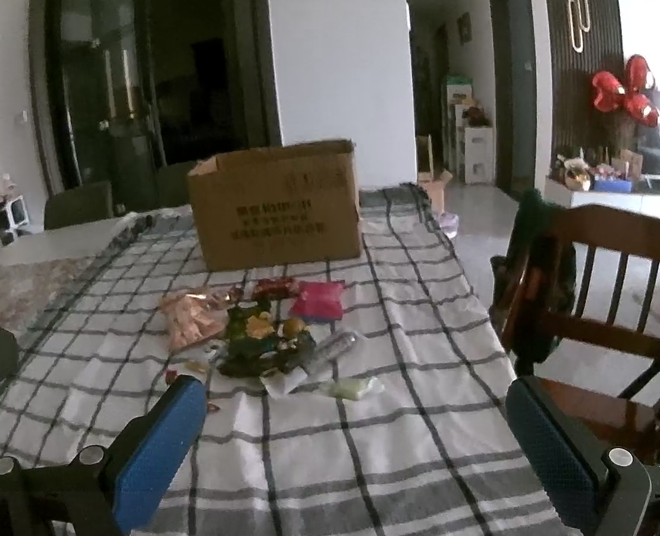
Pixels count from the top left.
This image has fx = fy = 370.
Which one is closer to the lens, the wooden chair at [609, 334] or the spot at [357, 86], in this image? the wooden chair at [609, 334]
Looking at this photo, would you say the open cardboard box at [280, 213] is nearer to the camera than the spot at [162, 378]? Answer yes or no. no
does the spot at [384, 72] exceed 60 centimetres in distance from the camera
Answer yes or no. yes
